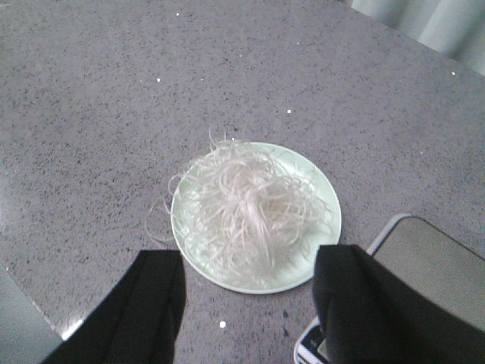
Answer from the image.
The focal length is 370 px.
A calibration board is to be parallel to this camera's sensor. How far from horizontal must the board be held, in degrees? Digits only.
32

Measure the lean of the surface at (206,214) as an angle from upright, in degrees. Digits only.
20

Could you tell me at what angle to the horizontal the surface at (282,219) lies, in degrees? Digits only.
39

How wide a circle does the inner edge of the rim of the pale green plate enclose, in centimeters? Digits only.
17.2

